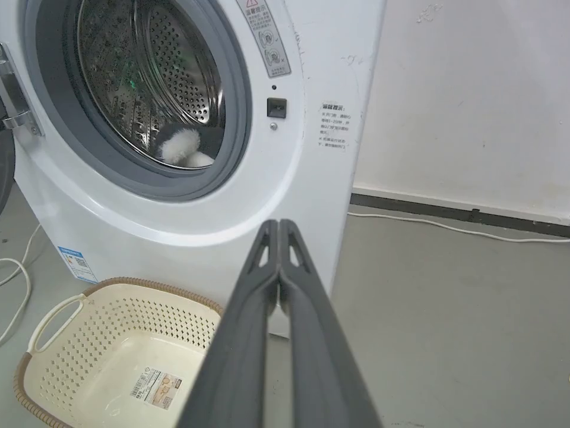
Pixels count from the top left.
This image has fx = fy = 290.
Check whether the camera can see a plain white wall. (Y/N)
Y

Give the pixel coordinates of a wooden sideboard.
can't see any wooden sideboard

Does the gap between the lens and the spot at pixel <332, 265> exceed 60cm? (Y/N)
N

i need the depth for the black skirting strip @ <427, 208>
around 95.7cm

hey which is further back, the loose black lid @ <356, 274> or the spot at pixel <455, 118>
no loose black lid visible

Is the spot at pixel <347, 245> further back in the scene than the spot at pixel <266, 63>? (Y/N)
Y

